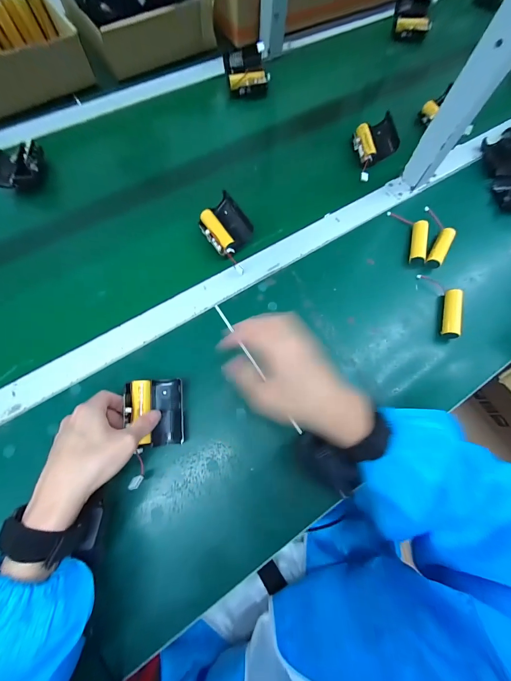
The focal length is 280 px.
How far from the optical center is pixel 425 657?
19.8 centimetres

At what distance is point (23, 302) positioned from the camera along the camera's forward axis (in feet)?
1.85

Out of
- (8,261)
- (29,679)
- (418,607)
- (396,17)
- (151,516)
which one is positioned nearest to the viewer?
(29,679)

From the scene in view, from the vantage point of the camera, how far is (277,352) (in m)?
0.27

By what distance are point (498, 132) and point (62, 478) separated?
88.0 cm

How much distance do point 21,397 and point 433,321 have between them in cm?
56.8

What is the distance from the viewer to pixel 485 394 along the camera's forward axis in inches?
25.07

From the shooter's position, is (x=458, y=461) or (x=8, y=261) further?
(x=8, y=261)

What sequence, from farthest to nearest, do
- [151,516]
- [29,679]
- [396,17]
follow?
[396,17] → [151,516] → [29,679]

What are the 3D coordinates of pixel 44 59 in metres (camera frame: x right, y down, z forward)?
(-0.357, -0.474, 0.471)

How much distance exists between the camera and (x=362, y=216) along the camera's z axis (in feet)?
1.52

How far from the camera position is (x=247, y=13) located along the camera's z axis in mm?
554

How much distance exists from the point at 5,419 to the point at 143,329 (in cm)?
19.4

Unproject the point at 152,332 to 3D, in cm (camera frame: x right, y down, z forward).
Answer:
(-14.3, -1.1, 38.6)

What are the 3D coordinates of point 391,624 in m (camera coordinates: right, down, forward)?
(0.113, 0.237, 0.233)

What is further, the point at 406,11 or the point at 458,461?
the point at 406,11

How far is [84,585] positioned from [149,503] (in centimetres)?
8.7

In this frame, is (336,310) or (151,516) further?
(336,310)

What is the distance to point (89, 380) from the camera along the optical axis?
363mm

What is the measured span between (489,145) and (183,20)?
62.6 centimetres

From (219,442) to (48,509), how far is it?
17.3cm

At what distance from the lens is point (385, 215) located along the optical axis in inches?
18.46

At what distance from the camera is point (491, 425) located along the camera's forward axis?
64.4cm
